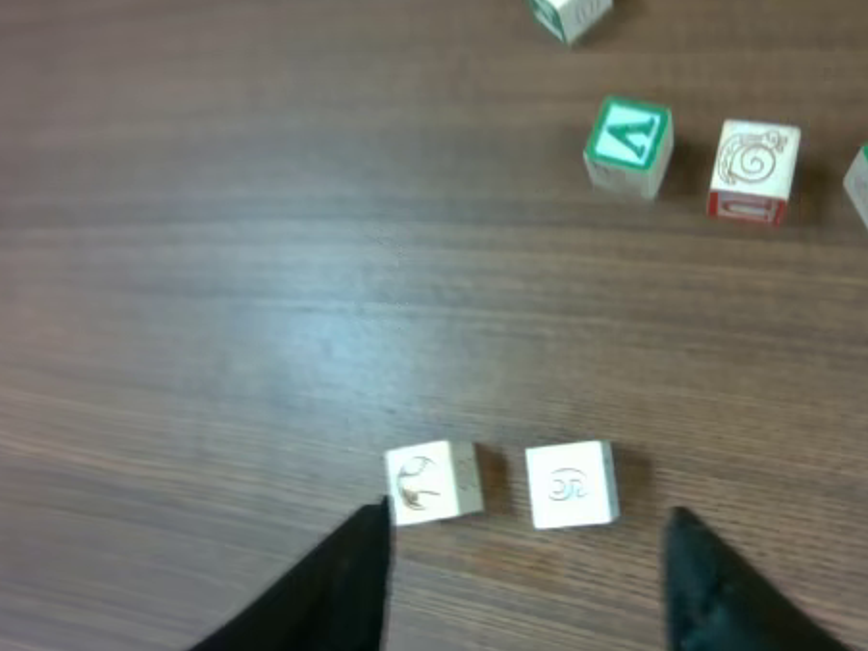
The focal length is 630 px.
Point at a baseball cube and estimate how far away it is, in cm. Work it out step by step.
Location: (432, 468)
Endpoints: (389, 489), (478, 474)
Size in the image = sqrt((478 - 389)^2 + (489 - 474)^2) = 90 px
Real size: about 3.8 cm
Depth = focal length * real size / size in the image = 630 * 3.8 / 90 = 26.6 cm
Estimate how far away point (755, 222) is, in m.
0.270
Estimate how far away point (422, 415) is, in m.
0.289
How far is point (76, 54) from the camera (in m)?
0.405
